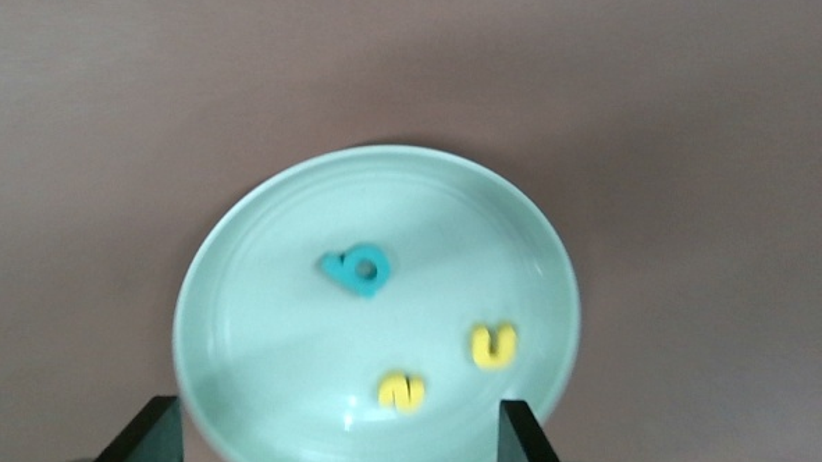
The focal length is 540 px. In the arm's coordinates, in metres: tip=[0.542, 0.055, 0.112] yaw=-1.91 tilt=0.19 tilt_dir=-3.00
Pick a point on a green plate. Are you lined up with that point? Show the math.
Green plate: at (245, 297)
Spot straight below the gripper: (336, 272)
Error right in the picture ≈ -0.047 m
Error up in the picture ≈ -0.012 m
Picture right, in the arm's axes = (cos(yaw), sin(yaw)) = (cos(-1.91), sin(-1.91)) = (-0.333, -0.943)
Picture up, in the arm's axes = (-sin(yaw), cos(yaw)) = (0.943, -0.333)
Move = error right × picture right + error up × picture up = -0.047 × (-0.333, -0.943) + (-0.012) × (0.943, -0.333) = (0.004, 0.048) m
New position = tip + move = (0.542, 0.055) + (0.004, 0.048) = (0.546, 0.103) m
Distance to move = √(0.004² + 0.048²) = 0.048 m
Lined up (within 0.02 m)? 0.048 ≥ 0.02, so no
